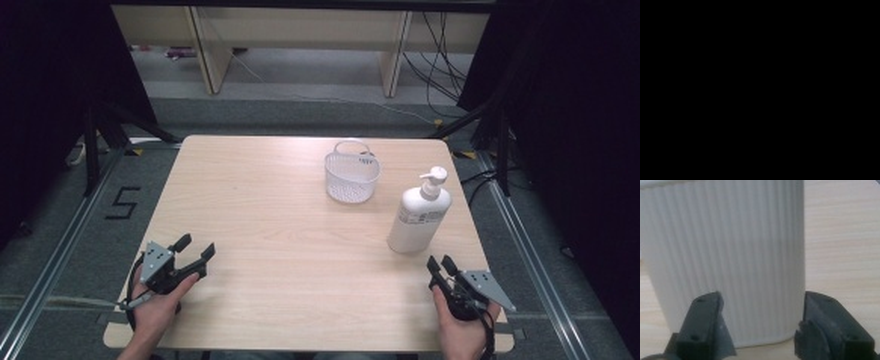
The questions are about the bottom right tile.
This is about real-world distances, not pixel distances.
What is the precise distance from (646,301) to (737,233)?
0.142 m

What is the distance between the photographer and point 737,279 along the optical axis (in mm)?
173

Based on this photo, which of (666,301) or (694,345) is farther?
(666,301)

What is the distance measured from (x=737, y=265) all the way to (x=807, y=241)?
0.562 feet

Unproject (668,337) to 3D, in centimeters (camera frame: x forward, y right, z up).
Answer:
(21.5, -6.9, -5.1)

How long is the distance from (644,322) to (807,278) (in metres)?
0.144

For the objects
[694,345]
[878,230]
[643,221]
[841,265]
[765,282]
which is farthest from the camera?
[878,230]

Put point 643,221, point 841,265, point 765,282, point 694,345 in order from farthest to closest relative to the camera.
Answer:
point 841,265 > point 765,282 > point 643,221 > point 694,345

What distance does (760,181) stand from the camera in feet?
0.487

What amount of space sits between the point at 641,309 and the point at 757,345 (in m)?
0.112

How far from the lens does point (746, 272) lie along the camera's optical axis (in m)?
0.171

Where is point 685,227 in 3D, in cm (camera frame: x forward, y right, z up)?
(15.4, -3.9, 2.2)

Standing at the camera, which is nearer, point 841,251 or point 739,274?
point 739,274

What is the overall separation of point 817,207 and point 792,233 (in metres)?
0.249

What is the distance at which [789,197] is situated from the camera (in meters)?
0.158

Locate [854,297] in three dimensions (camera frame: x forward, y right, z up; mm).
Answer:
(237, 74, -22)

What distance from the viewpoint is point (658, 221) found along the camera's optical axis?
0.152 meters

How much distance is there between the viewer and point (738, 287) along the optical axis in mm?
176

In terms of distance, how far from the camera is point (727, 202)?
0.151 metres

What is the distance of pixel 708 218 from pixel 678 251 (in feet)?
0.082

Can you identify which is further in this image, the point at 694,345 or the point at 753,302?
the point at 753,302

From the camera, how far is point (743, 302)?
181 mm

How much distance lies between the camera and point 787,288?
182mm
